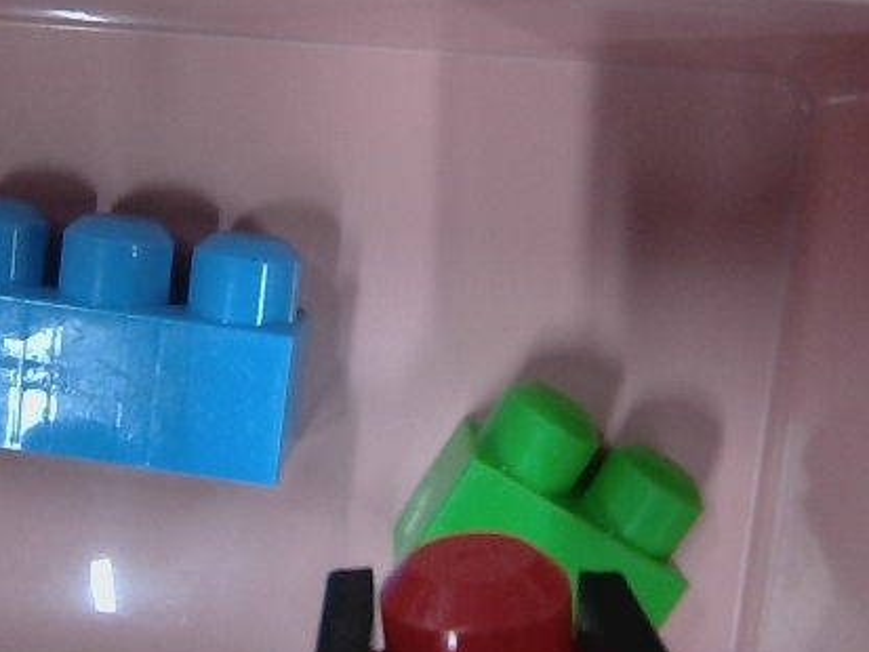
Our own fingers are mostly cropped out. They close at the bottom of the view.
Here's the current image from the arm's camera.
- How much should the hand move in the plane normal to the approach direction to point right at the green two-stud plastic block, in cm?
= 1.8 right, 0.3 up
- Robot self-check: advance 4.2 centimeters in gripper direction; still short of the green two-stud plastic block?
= Yes
